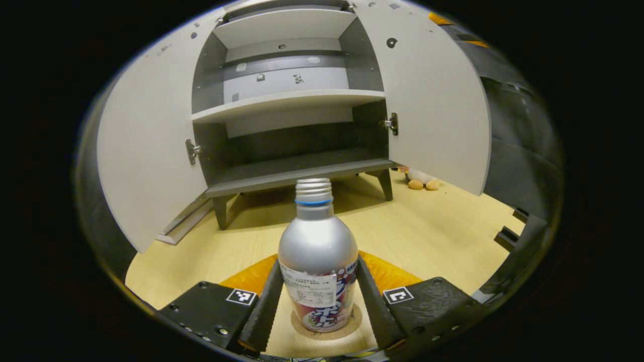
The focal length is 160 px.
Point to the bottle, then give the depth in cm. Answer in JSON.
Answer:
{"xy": [318, 261], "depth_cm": 9.0}

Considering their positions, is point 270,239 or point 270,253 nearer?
point 270,253

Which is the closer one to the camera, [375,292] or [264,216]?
[375,292]

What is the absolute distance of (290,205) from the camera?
44.1cm

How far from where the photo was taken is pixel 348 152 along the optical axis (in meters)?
0.458

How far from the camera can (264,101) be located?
0.257 m

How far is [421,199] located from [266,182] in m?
0.394

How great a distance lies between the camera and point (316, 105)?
1.372 feet

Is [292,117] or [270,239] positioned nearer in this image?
[270,239]

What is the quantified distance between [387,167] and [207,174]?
1.355 feet

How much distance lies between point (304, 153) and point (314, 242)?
0.450m

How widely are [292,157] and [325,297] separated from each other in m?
0.444

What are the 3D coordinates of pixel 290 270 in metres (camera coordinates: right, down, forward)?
(-0.021, 0.067, 0.094)

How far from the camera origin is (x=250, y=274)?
9.5cm

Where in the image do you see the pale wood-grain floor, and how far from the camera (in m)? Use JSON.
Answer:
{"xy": [432, 231], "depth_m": 0.261}

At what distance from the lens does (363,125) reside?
1.511ft

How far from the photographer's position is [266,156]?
52.1cm

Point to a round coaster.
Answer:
(328, 335)

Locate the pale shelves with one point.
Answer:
(287,103)

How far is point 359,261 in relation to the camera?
0.116 m

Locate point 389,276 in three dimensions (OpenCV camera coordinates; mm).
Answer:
(48, 75, 89)
